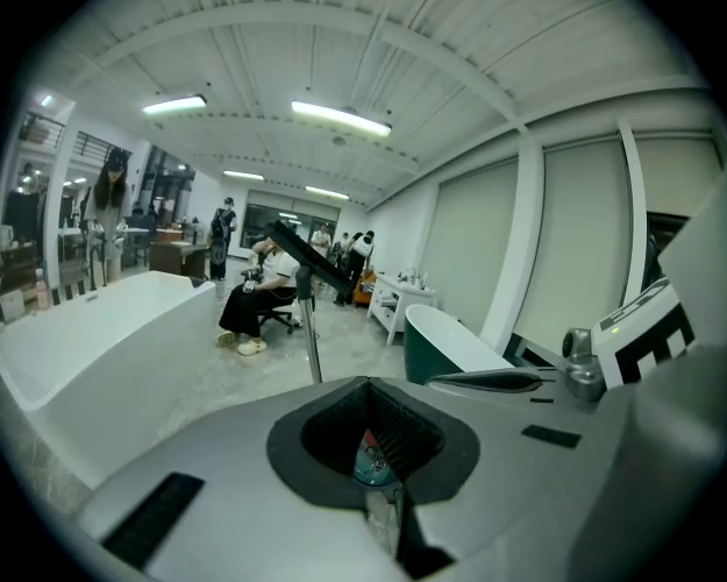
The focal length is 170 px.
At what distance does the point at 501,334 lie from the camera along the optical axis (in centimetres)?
127.0

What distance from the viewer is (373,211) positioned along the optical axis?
16.878 ft

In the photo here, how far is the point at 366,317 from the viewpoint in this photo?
10.109 ft

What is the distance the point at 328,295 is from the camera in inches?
153.66

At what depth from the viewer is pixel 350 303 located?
3668mm

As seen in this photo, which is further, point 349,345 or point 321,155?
point 321,155

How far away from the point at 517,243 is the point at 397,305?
1456mm

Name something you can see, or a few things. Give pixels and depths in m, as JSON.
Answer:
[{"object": "nozzle", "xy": [304, 254], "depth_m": 0.414}, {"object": "seated person", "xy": [249, 304], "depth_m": 1.378}]

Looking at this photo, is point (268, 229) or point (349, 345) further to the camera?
point (349, 345)

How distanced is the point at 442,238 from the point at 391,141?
5.722 feet

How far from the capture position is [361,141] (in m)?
2.35

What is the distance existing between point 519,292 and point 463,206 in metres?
1.49

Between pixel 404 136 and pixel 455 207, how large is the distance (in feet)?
4.29

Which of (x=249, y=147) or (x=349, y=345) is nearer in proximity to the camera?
(x=349, y=345)

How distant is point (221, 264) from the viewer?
283.3 cm

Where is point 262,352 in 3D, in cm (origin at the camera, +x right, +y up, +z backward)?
(-92.5, -55.9, -143.5)

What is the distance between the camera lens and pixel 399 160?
2.59 m

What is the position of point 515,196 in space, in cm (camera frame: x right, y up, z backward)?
(158.4, 99.0, -134.4)
